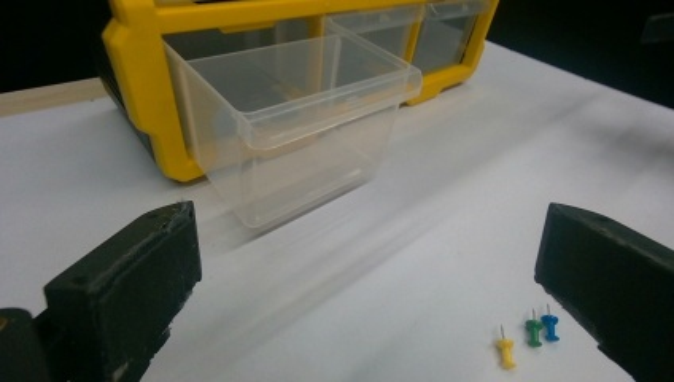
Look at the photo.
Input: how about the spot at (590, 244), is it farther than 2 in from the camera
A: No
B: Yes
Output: B
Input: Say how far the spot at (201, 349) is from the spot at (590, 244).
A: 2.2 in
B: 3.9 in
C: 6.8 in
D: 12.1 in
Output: C
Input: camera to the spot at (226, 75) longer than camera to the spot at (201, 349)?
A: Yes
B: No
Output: A
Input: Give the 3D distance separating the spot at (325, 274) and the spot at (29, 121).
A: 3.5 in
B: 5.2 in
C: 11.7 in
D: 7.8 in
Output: C
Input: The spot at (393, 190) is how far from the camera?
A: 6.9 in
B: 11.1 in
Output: B
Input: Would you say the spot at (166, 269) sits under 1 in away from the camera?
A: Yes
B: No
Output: B
